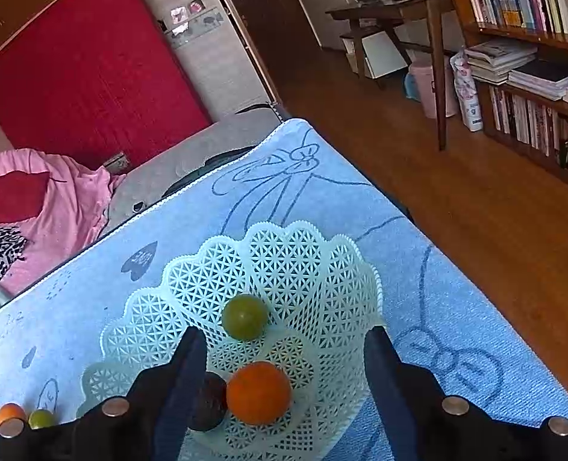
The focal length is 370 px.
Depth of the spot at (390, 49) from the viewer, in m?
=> 2.495m, roughly.
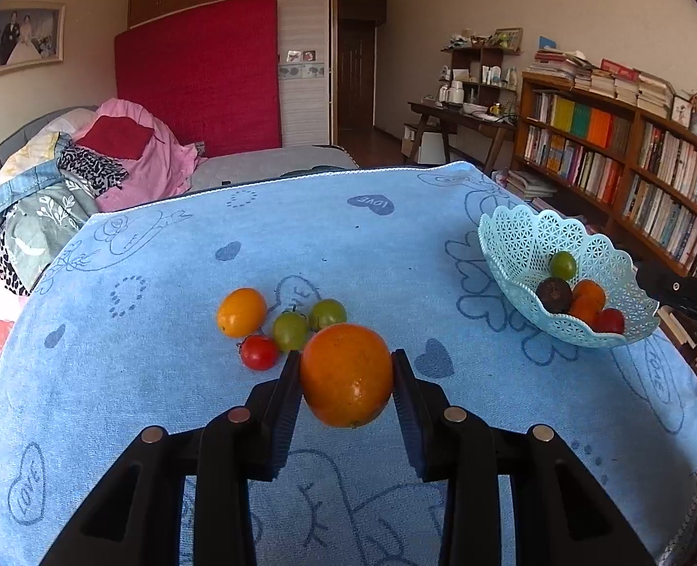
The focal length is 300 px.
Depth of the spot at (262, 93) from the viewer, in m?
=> 2.417m, roughly.
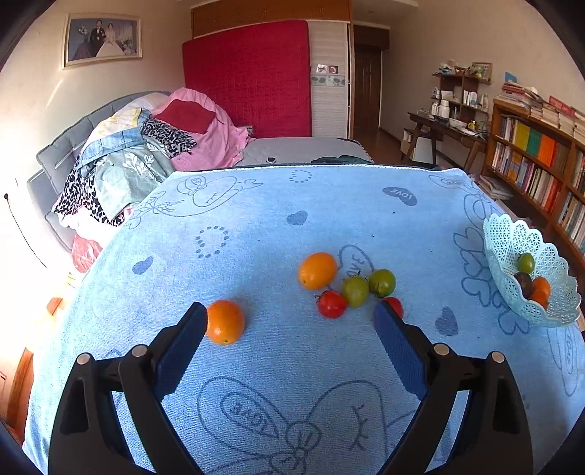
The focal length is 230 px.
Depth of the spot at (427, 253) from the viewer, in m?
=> 0.270m, roughly.
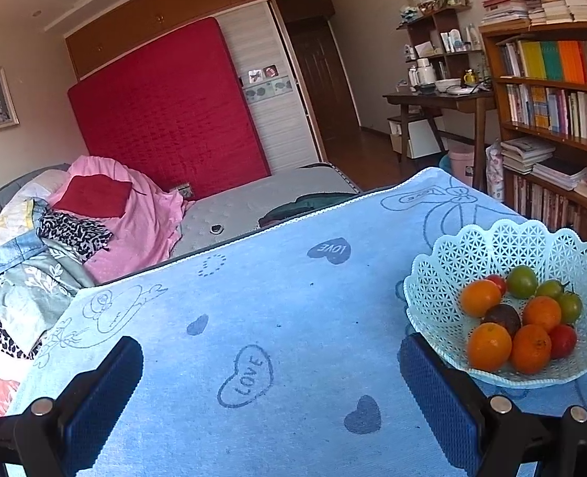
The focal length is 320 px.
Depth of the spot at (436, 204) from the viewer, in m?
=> 0.490m, roughly.
